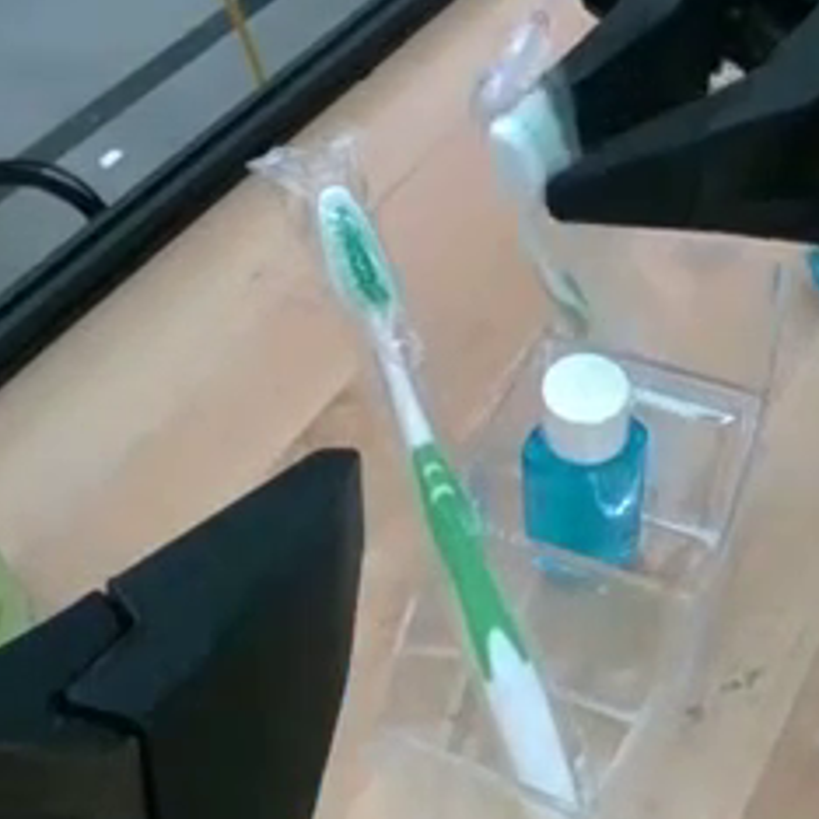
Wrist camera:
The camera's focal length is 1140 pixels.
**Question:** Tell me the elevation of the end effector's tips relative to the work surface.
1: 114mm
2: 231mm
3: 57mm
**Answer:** 2

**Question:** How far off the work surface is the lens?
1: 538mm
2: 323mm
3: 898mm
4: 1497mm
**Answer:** 2

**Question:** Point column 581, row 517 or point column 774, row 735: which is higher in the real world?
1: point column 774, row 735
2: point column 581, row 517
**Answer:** 2

